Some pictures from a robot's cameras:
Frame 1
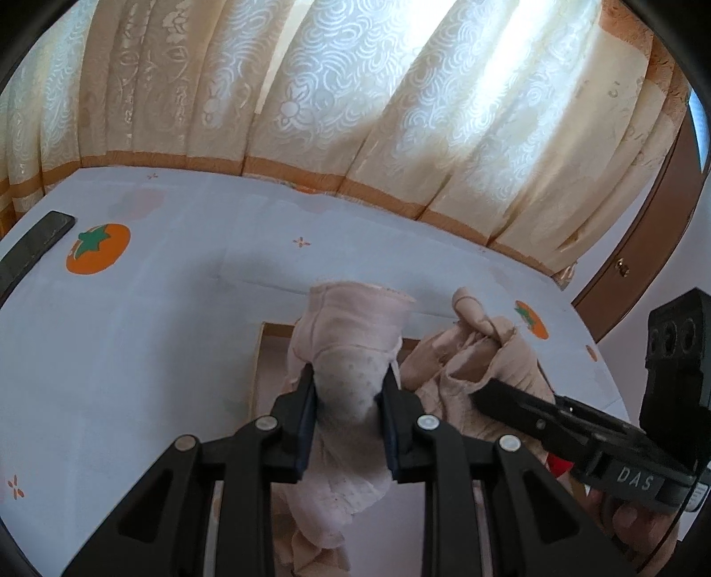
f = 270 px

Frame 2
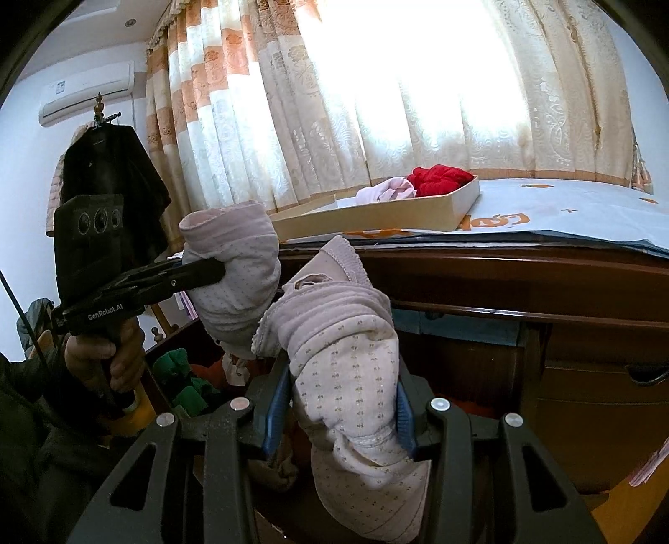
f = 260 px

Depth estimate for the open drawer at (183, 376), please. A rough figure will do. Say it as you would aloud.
twenty-four centimetres
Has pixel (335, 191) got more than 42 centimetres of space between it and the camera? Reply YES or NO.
YES
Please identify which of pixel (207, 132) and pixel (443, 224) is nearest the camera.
pixel (443, 224)
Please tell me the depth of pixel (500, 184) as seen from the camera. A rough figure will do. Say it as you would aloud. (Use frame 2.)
forty-three centimetres
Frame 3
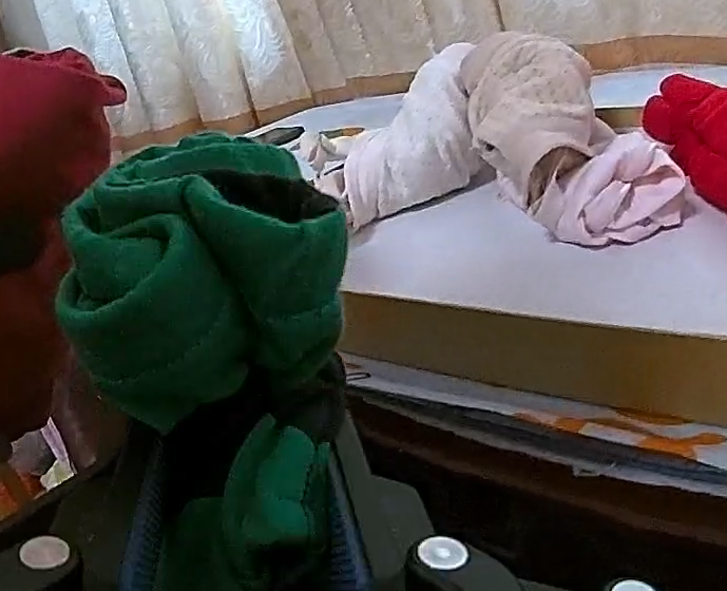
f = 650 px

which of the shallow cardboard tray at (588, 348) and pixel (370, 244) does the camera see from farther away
pixel (370, 244)
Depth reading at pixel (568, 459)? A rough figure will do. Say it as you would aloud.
seventeen centimetres
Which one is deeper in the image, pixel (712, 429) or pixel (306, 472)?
pixel (712, 429)
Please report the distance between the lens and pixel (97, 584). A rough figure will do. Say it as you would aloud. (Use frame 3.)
seven centimetres
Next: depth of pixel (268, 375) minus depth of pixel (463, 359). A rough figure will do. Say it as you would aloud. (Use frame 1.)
five centimetres
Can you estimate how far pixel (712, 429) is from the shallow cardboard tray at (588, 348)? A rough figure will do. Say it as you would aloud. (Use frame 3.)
four centimetres
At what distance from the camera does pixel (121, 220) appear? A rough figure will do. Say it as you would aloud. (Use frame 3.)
ten centimetres
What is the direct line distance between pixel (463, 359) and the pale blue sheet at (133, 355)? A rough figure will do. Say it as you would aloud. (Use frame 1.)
twenty-one centimetres
